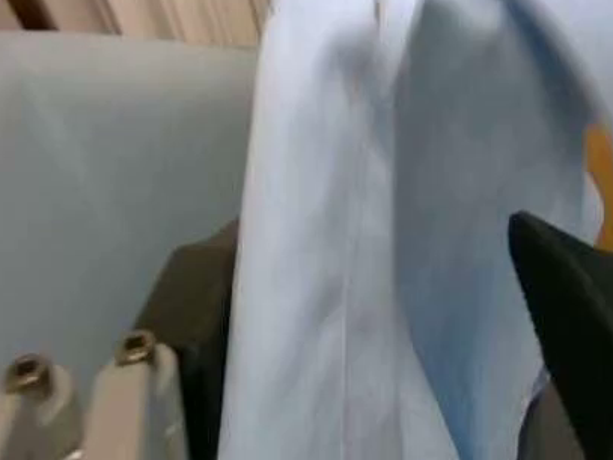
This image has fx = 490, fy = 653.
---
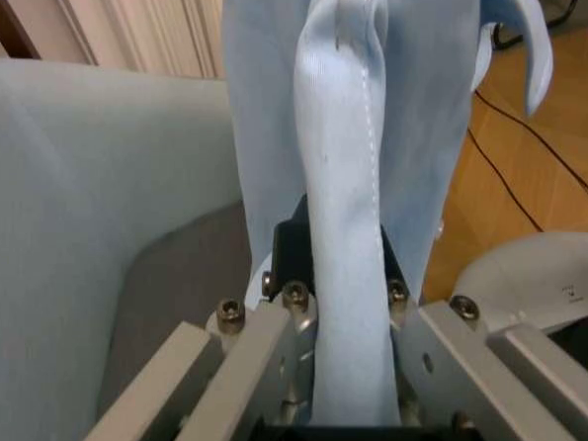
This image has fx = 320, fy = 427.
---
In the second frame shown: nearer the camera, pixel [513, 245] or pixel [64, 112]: pixel [64, 112]
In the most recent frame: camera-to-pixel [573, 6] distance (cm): 149.1
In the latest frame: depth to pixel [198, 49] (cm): 100.3
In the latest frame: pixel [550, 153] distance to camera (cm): 113.9
